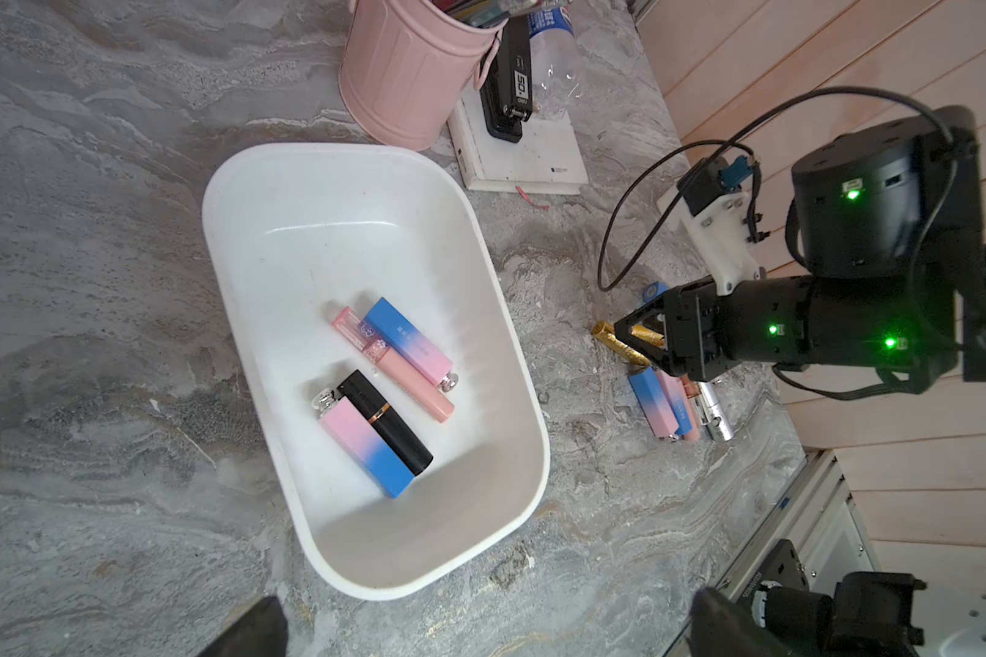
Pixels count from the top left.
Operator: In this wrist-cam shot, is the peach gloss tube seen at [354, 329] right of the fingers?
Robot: no
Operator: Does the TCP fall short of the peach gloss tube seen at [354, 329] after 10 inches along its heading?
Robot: no
